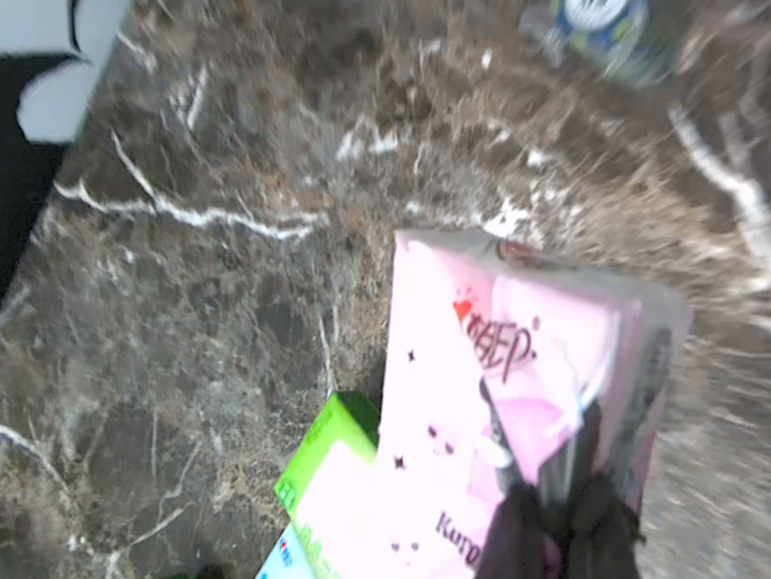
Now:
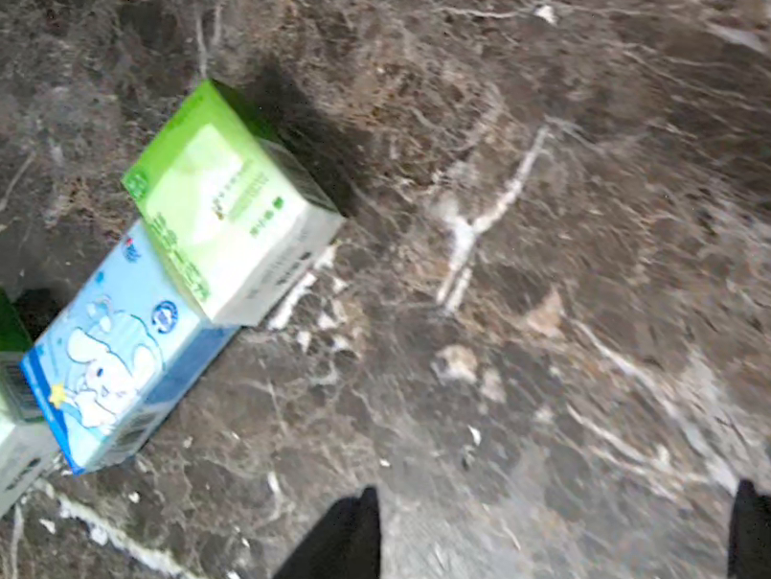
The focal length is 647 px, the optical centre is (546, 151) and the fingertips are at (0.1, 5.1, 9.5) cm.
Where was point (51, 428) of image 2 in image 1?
out of view
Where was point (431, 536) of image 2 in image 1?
out of view
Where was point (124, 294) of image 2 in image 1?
out of view
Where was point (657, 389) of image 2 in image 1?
out of view
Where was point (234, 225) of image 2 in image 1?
[368, 538]
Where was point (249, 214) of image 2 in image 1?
[380, 528]
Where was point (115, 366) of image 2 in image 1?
out of view
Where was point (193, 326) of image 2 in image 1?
out of view
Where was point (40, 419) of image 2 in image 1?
out of view
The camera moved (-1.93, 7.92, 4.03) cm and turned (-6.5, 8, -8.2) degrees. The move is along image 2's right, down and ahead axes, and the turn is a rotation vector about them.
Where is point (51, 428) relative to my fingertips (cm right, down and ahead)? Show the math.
In image 1: out of view, so can't triangulate
Estimated depth ≈ 23.8 cm
Right of the camera ≈ -18.3 cm
Down from the camera ≈ 9.5 cm
From the fingertips = (right, down, depth) - fingertips = (-18.3, 9.5, 23.8) - (0.1, 5.1, 9.5) = (-18.4, 4.4, 14.3) cm
Is that point where the fingertips would close? no
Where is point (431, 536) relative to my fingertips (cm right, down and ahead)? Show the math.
In image 1: out of view, so can't triangulate
Estimated depth ≈ 21.7 cm
Right of the camera ≈ -3.9 cm
Down from the camera ≈ 12.0 cm
From the fingertips = (right, down, depth) - fingertips = (-3.9, 12.0, 21.7) - (0.1, 5.1, 9.5) = (-4.0, 6.9, 12.2) cm
Is that point where the fingertips would close? no
